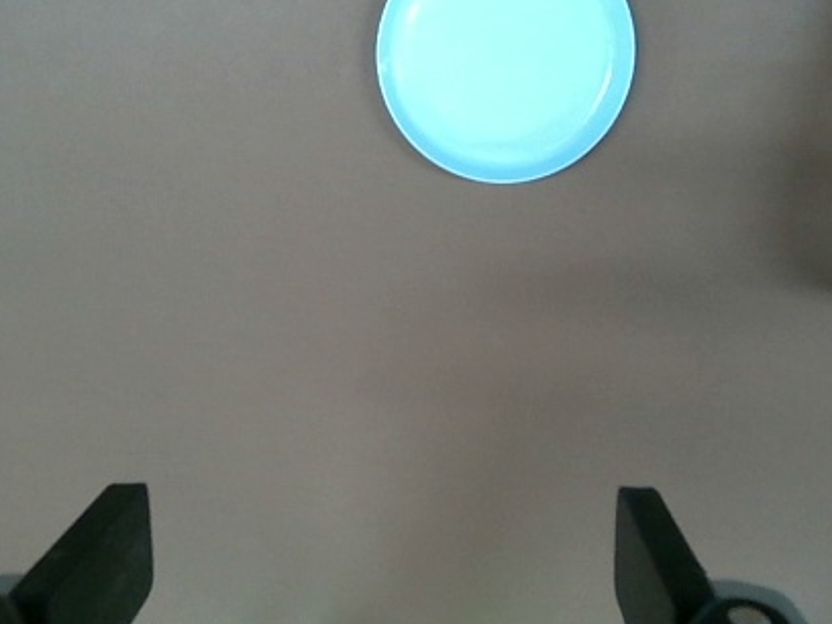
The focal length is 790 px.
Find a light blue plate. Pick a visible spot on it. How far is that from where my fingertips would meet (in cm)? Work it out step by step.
Where the fingertips would meet: pixel (383, 531), depth ~ 16.4 cm
Light blue plate: pixel (504, 41), depth ~ 57.7 cm
Ahead = object depth - fingertip depth = 57.7 - 16.4 = 41.3 cm
Right of the fingertips ~ 6.3 cm
Down from the fingertips ~ -20.2 cm
Distance = sqrt(ahead**2 + right**2 + down**2) = sqrt(41.3**2 + 6.3**2 + (-20.2)**2) = 46.4 cm
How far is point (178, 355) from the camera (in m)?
0.646
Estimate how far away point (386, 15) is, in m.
0.565
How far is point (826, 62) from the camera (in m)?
0.582
